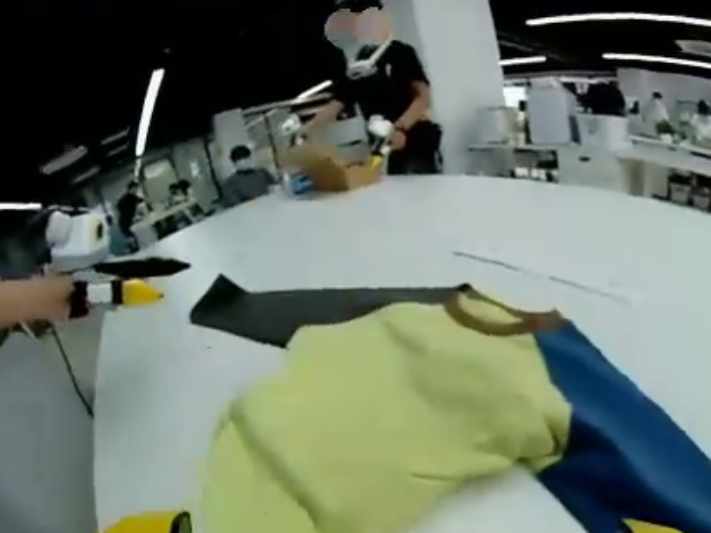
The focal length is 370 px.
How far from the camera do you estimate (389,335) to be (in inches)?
14.64

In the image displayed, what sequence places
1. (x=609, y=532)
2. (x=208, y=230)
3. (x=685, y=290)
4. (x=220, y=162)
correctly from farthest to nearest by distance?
(x=220, y=162) → (x=208, y=230) → (x=685, y=290) → (x=609, y=532)

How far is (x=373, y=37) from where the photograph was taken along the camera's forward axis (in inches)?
59.09

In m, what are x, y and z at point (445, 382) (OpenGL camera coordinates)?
(0.073, -0.094, -0.284)

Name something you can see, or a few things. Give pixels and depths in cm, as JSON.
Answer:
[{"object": "dark template", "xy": [291, 314], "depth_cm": 47.6}, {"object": "garment", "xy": [394, 424], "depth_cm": 25.4}]

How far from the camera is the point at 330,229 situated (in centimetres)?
87.0

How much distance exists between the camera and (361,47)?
1.518 meters

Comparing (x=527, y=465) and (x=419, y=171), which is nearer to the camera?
(x=527, y=465)

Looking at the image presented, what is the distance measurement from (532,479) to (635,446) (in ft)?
0.234

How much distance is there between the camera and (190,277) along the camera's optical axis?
0.812m

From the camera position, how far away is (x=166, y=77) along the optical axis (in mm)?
4053

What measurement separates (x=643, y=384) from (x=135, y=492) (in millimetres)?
449

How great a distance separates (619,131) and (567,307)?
2325 millimetres

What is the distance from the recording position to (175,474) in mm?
252

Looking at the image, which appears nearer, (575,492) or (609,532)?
(609,532)

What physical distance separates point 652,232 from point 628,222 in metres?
0.069

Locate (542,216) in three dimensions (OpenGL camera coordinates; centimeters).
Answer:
(36.4, 11.4, -66.7)

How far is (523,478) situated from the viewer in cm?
18.4
